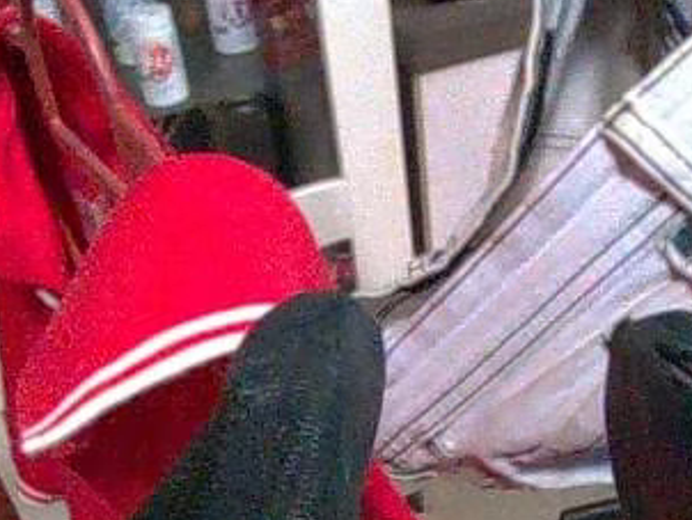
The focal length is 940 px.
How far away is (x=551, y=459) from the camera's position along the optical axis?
30.8cm

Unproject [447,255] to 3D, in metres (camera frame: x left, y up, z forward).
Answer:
(-0.035, 0.002, 0.314)

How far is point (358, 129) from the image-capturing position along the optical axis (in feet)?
2.75

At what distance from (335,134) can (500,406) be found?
22.00 inches

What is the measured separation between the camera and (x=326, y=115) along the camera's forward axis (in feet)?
2.77

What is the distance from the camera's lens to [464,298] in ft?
1.00

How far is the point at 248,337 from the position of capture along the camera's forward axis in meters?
0.09

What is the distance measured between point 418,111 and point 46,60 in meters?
0.59

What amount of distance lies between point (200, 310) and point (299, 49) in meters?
0.71

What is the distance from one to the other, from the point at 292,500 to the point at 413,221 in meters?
0.89

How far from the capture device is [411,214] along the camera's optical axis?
94.2 centimetres

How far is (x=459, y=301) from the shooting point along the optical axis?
306 mm

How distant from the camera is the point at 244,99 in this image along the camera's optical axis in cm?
86.2

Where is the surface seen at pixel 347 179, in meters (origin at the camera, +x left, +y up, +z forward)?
(-0.002, 0.073, 0.860)

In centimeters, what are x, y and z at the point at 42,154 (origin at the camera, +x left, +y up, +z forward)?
(10.0, 3.5, 32.0)

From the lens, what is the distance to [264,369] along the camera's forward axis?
3.15 inches
